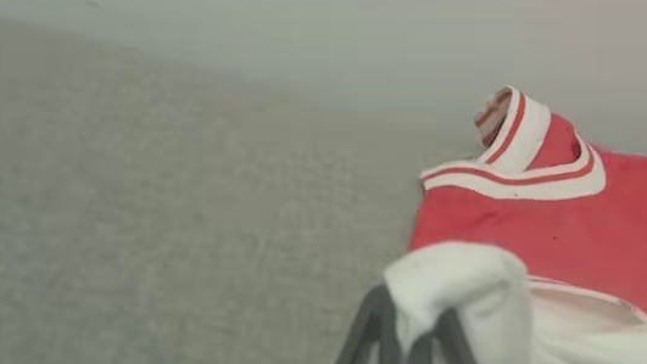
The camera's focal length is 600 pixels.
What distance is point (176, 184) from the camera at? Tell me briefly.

Approximately 9.2 inches.

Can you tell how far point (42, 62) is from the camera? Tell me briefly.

Looks like 11.5 inches.

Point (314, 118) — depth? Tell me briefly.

I'd estimate 11.7 inches.

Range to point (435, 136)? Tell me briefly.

Point (435, 136) sits about 12.0 inches away.

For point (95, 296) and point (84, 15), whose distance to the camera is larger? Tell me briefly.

Point (84, 15) is farther.

